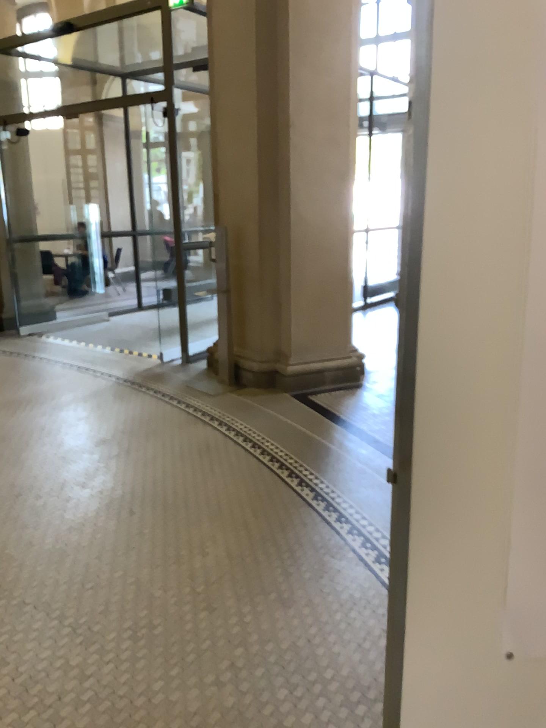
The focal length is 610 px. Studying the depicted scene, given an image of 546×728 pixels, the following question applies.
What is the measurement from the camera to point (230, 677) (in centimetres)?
202

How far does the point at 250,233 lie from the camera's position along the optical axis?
4.98 m

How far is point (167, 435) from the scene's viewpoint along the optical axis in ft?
13.7

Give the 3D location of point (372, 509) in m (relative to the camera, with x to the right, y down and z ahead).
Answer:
(0.50, 0.75, 3.13)

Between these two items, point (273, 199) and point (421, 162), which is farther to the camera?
point (273, 199)

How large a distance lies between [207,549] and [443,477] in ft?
6.24

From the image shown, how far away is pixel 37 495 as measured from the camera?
3.29 m

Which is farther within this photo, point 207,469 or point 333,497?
point 207,469

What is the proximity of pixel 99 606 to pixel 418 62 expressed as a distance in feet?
7.29

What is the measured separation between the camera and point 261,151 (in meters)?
4.75

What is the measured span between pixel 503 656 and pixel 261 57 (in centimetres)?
450

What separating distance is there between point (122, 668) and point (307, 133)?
13.4 feet

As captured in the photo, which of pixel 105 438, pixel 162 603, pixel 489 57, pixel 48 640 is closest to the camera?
pixel 489 57

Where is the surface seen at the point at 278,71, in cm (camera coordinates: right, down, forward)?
(3, -217, 458)

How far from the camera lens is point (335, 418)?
4449 mm

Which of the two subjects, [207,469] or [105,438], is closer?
[207,469]

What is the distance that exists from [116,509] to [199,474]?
0.57m

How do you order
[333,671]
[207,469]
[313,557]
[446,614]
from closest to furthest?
[446,614], [333,671], [313,557], [207,469]

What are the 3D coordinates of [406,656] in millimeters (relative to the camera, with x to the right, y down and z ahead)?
(251, 558, 1159)

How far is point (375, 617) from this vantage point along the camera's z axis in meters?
2.29

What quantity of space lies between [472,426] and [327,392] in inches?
153

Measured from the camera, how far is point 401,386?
1018 mm

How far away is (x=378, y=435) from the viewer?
408cm
